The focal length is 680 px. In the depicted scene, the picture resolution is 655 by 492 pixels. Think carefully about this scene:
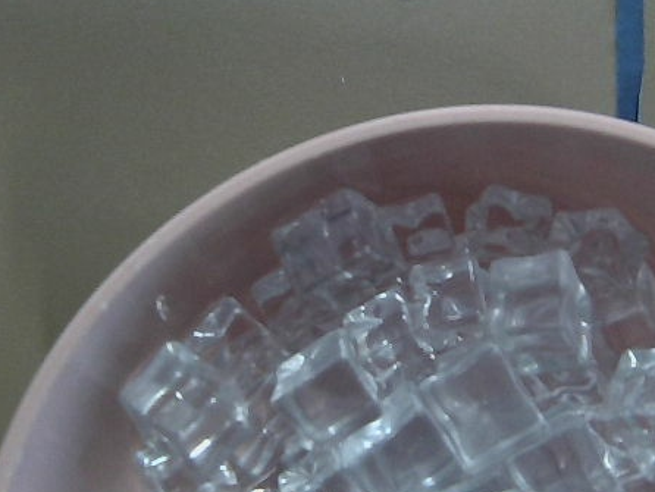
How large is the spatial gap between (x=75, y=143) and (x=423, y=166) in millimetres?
131

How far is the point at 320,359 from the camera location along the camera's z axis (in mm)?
176

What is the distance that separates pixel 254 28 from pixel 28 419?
5.65 inches

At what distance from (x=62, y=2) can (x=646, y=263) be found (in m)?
0.202

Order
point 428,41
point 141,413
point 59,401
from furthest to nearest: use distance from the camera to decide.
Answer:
point 428,41
point 141,413
point 59,401

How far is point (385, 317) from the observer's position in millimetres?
178

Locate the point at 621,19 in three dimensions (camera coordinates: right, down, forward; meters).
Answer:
(0.102, -0.078, 0.225)

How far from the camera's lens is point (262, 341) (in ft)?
0.599

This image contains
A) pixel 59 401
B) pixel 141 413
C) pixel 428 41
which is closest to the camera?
pixel 59 401

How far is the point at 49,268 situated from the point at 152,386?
85 mm

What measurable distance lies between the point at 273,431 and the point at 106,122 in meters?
0.120

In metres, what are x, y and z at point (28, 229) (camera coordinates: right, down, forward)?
(-0.100, -0.006, 0.234)

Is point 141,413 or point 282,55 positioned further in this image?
point 282,55

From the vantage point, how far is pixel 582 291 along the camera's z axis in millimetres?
173

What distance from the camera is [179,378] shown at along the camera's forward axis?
174mm

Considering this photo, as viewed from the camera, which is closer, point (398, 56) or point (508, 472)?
point (508, 472)

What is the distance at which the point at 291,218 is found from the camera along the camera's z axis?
6.54 inches

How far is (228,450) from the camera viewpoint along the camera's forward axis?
7.07 inches

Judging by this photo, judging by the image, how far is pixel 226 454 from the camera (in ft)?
0.589

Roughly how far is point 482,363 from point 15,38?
18.6 centimetres

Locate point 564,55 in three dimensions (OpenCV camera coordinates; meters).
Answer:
(0.081, -0.066, 0.226)

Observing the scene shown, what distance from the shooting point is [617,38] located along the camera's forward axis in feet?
0.740

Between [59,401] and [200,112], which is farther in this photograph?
[200,112]
